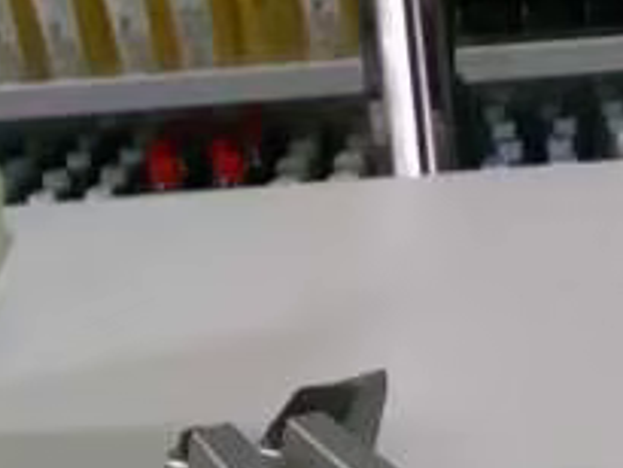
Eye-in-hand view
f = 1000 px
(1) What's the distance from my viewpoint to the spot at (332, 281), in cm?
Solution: 53.6 cm.
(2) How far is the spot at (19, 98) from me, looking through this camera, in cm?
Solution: 122.2 cm.
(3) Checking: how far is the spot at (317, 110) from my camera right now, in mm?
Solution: 1415 mm.
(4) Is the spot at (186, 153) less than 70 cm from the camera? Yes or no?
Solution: No.
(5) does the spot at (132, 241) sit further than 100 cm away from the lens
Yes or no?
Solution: No.
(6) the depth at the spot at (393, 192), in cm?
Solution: 62.3 cm.
